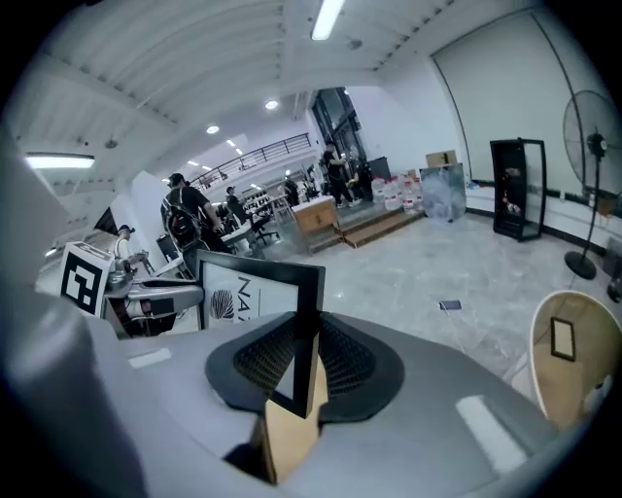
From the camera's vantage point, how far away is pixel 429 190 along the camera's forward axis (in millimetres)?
1866

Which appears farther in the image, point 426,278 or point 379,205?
point 379,205

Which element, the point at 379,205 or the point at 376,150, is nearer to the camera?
the point at 379,205

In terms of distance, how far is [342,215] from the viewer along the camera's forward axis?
2.890 metres

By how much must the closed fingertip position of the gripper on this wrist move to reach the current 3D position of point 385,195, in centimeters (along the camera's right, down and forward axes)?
(137.3, -92.6, 234.2)

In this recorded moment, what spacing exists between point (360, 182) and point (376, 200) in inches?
33.51

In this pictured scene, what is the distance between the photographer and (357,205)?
3.222m

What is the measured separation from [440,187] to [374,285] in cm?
179.3

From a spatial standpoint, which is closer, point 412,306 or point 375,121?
point 412,306

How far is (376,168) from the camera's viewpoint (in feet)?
8.987

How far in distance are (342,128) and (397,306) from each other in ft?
19.074

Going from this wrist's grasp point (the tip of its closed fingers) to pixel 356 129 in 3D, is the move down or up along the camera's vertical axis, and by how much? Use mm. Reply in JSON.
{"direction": "up", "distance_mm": 3741}

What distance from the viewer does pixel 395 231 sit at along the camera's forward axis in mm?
2125

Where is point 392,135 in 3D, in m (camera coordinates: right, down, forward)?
(1.789, -2.371, 2.548)

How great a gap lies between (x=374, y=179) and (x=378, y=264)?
198.5 centimetres

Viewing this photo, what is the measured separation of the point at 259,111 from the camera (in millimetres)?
3884

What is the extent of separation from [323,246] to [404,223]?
1412 mm

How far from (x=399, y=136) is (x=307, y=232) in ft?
9.237

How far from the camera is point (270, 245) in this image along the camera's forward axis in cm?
264.6

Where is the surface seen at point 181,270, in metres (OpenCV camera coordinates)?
(-2.018, 0.425, 1.837)

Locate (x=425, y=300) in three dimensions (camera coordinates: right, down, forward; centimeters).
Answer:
(88.4, 43.5, 92.5)

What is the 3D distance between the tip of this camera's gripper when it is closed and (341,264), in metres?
1.801

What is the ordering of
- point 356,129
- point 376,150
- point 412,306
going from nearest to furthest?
1. point 412,306
2. point 376,150
3. point 356,129

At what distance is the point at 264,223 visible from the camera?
9.229 ft

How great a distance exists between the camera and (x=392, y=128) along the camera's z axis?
8.008 feet

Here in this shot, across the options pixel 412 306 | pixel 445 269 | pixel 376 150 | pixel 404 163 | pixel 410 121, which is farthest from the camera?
pixel 376 150
